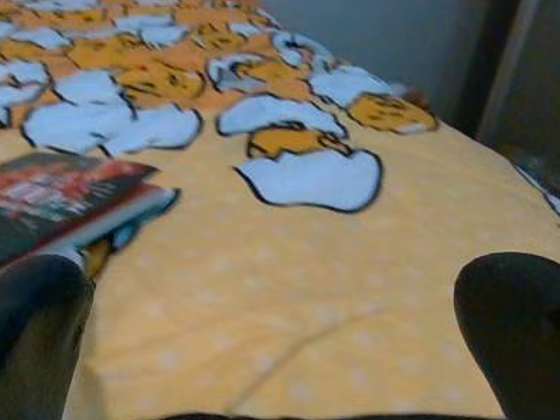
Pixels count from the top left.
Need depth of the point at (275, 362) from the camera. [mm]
289 mm

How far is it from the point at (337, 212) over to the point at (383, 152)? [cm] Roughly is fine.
14 cm

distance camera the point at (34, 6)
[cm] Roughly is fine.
99 cm

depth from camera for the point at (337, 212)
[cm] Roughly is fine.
43 cm

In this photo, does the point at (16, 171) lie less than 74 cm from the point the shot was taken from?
yes

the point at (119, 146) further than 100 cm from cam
no

